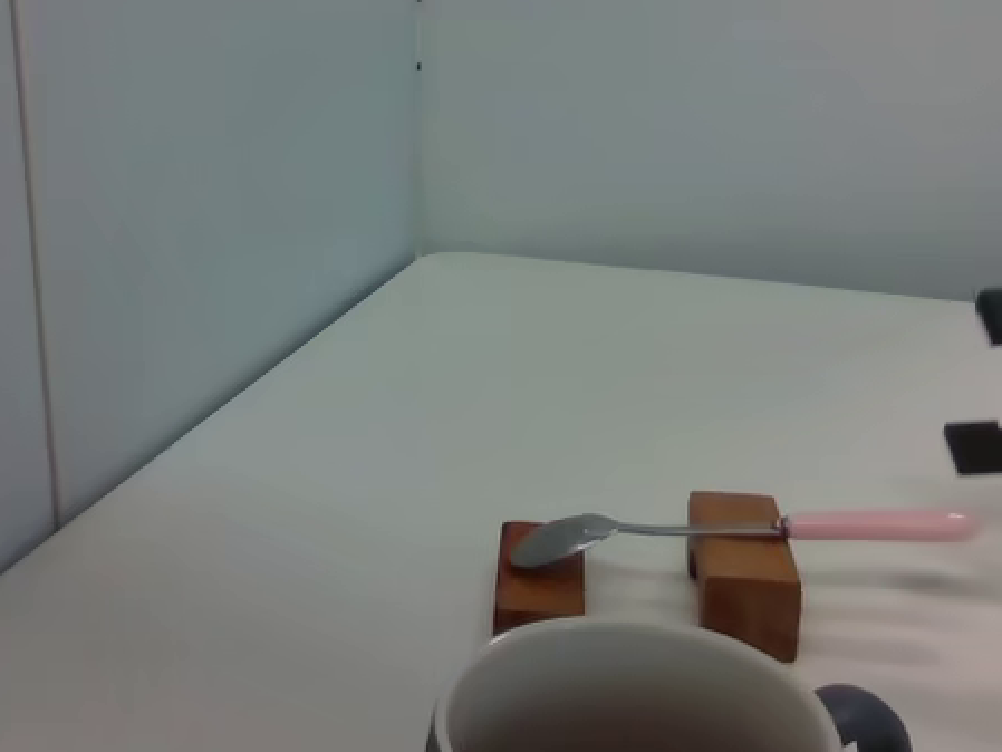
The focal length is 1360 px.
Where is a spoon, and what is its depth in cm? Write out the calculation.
Pixel: (559, 538)
Endpoints: (517, 543), (965, 515)
Apparent size = √((965 - 517)² + (543 - 515)²) = 449 px
Physical size ≈ 15.3 cm
Distance from the camera = focal length × physical size / apparent size = 1360 × 15.3 / 449 = 46.3 cm
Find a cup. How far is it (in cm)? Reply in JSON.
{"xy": [574, 710], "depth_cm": 26.7}
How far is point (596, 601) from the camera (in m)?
0.469
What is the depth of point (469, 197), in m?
0.845
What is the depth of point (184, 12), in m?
0.568
